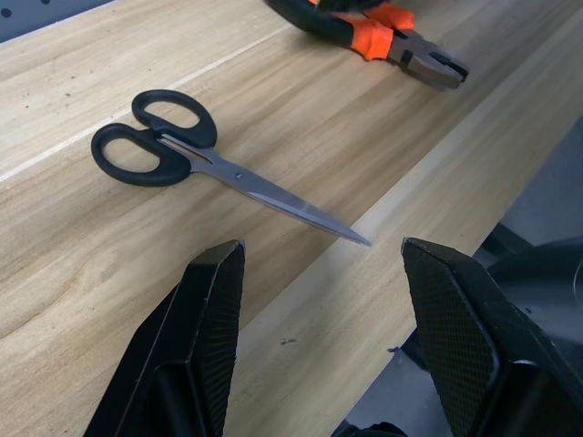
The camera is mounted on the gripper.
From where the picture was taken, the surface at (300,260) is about 17.0 centimeters away.
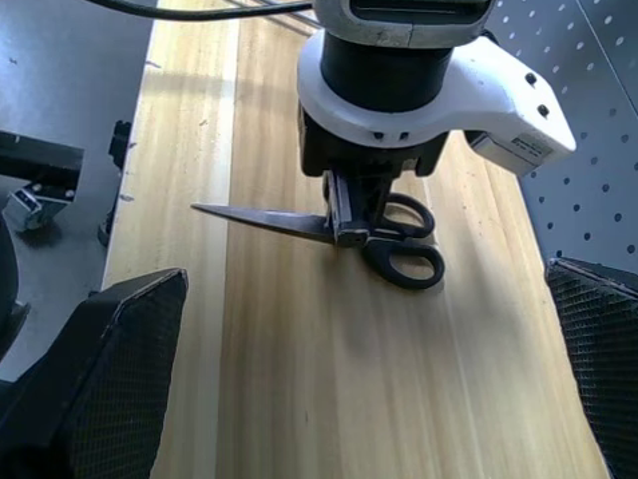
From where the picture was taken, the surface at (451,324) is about 30.6 centimeters away.
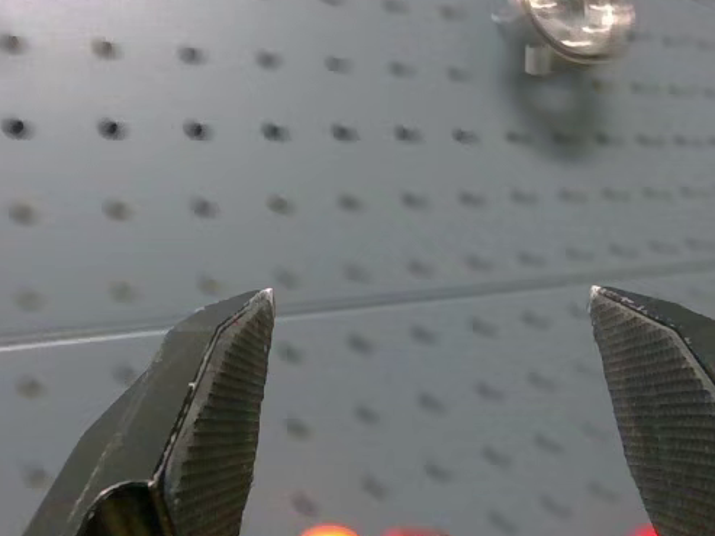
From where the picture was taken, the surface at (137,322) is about 19.1 centimeters away.
